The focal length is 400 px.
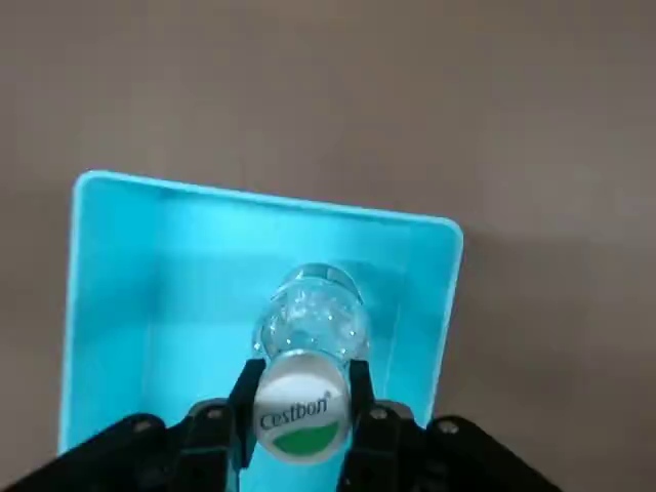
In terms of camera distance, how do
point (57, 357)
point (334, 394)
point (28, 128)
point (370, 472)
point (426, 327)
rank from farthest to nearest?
point (57, 357)
point (28, 128)
point (426, 327)
point (334, 394)
point (370, 472)

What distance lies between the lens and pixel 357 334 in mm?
178

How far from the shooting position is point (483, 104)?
33.6 centimetres

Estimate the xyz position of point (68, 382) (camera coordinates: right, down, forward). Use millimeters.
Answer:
(-168, 84, 253)

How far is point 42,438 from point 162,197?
0.254 metres

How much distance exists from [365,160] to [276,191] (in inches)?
3.17

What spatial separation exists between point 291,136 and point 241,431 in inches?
10.50

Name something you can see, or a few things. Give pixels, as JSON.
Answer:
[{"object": "water bottle", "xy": [309, 319]}]

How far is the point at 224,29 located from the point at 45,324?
301mm

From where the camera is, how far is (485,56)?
0.331 metres

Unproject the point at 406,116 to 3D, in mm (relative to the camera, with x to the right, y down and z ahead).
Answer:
(65, -115, 336)

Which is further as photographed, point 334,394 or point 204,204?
point 204,204

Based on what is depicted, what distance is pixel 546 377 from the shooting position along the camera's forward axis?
1.203 ft

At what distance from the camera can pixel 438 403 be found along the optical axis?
0.368 meters

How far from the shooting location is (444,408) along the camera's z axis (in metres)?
0.368

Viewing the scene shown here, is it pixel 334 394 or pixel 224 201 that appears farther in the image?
pixel 224 201

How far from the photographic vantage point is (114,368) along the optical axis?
0.985 feet

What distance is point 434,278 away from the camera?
28.0 cm
